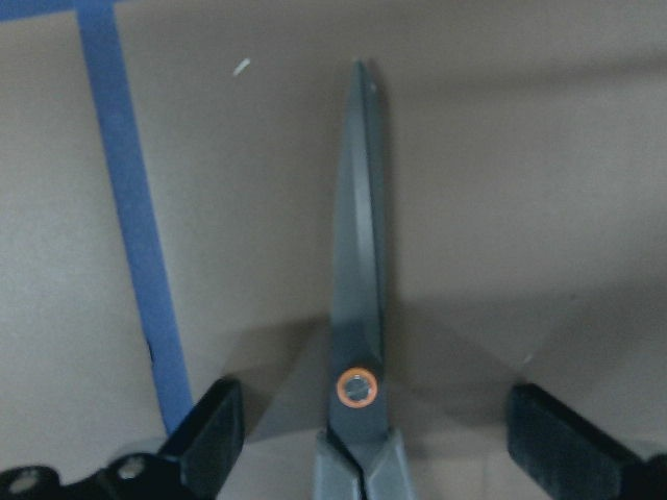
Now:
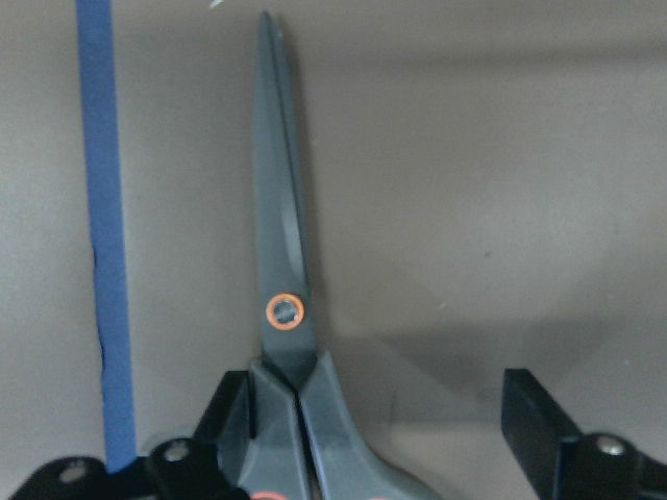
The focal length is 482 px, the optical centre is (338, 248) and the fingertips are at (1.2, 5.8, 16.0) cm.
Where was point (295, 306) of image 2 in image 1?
[368, 383]
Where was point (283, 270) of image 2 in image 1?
[358, 342]
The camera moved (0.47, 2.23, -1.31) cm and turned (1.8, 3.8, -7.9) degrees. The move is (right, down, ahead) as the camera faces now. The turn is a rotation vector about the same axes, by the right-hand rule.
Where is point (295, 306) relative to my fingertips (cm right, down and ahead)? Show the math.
Same point in image 1: (368, 383)
Lens distortion: small
With the camera's turn undone = (368, 383) rotated by (-1.8, -3.8, 7.9) degrees = (316, 400)
Shift in y = 400 - 306 = 94 px
Pixels from centre = 400 - 248 = 152 px
Depth = (focal length · move down - pixels from centre · move ahead) / shift = (482 · 2.23 - 152 · (-1.31)) / 94 = (1074.86 - (-199.12)) / 94 = 1273.98 / 94 = 13.6 cm
Right of the camera = (x - centre x) · depth / focal length = (295 - 338) · 13.6 / 482 = -1.2 cm
Down from the camera = (y - centre y) · depth / focal length = (306 - 248) · 13.6 / 482 = 1.6 cm
From the fingertips = (right, down, depth) - fingertips = (-1.2, 1.6, 13.6) - (1.2, 5.8, 16.0) = (-2.4, -4.2, -2.4) cm
Between the fingers? no
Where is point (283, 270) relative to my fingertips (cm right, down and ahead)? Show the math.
Same point in image 1: (358, 342)
Lens distortion: small
With the camera's turn undone = (358, 342) rotated by (-1.8, -3.8, 7.9) degrees = (312, 357)
Shift in y = 357 - 270 = 87 px
Pixels from centre = 357 - 248 = 109 px
Depth = (focal length · move down - pixels from centre · move ahead) / shift = (482 · 2.23 - 109 · (-1.31)) / 87 = (1074.86 - (-142.79)) / 87 = 1217.65 / 87 = 14.0 cm
Right of the camera = (x - centre x) · depth / focal length = (283 - 338) · 14.0 / 482 = -1.6 cm
Down from the camera = (y - centre y) · depth / focal length = (270 - 248) · 14.0 / 482 = 0.6 cm
From the fingertips = (right, down, depth) - fingertips = (-1.6, 0.6, 14.0) - (1.2, 5.8, 16.0) = (-2.8, -5.2, -2.0) cm
Between the fingers? no
